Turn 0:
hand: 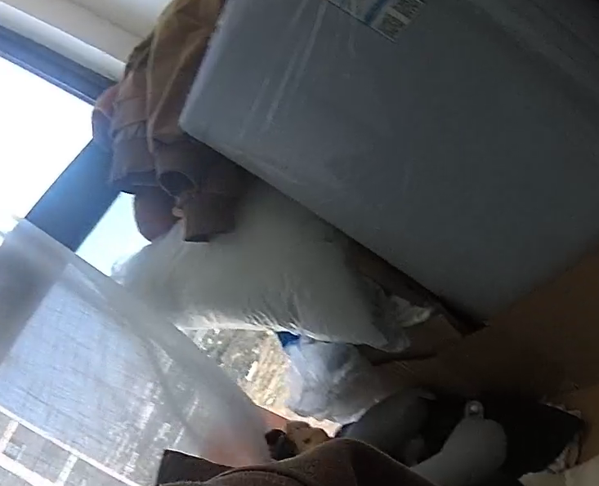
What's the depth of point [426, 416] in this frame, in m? 1.049
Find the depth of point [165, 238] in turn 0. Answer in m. 1.092
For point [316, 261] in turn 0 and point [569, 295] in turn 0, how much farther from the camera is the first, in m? 0.160
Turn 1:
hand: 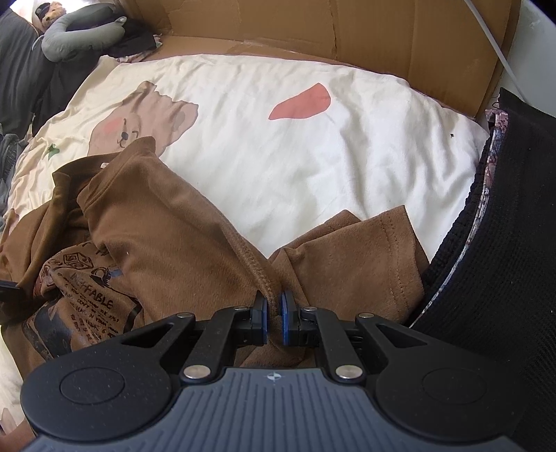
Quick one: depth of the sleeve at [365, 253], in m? 0.142
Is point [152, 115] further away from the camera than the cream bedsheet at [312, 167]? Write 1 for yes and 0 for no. 1
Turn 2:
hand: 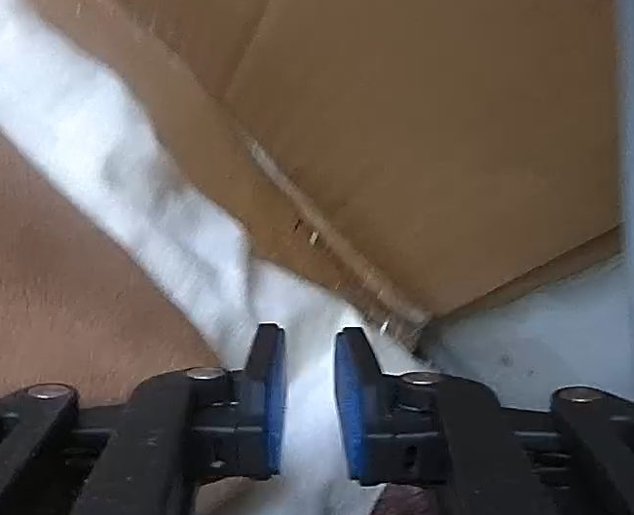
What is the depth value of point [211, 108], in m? 0.232
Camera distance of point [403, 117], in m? 0.178
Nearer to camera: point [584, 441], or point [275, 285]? point [584, 441]
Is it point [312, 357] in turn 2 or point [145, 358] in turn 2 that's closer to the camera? point [145, 358] in turn 2
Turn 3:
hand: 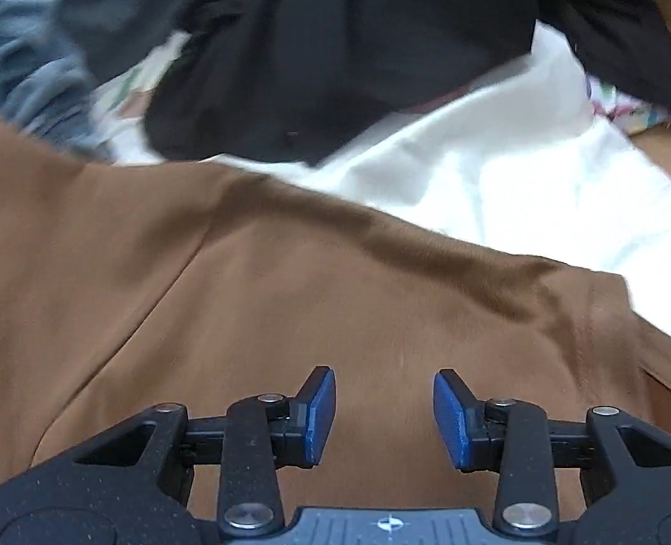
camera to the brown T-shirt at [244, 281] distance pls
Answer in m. 0.219
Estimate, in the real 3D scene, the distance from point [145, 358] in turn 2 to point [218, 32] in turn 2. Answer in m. 0.097
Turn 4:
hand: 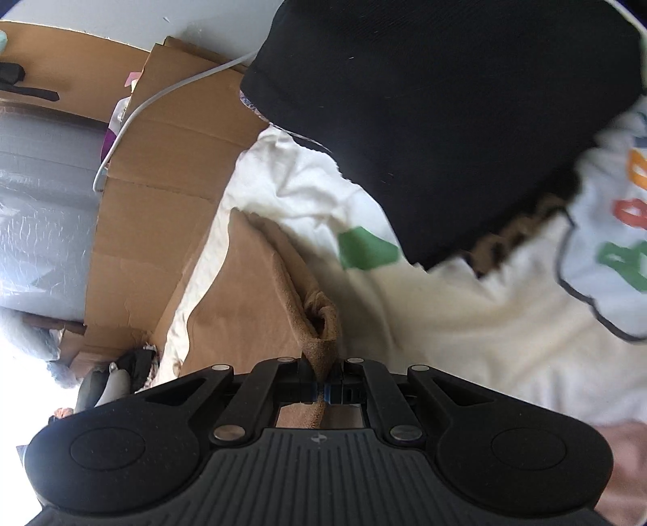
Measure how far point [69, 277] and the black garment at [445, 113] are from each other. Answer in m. 0.827
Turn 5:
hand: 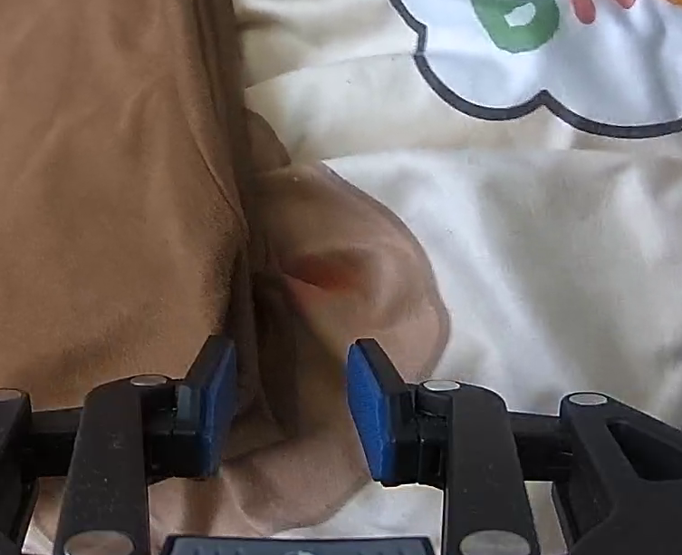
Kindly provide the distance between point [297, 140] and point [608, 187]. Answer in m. 0.107
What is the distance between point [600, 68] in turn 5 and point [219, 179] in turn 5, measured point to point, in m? 0.129
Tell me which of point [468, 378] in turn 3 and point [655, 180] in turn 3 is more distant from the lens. point [655, 180] in turn 3
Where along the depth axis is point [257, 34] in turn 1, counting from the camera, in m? 0.378
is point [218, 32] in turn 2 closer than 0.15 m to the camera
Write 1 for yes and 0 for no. 0
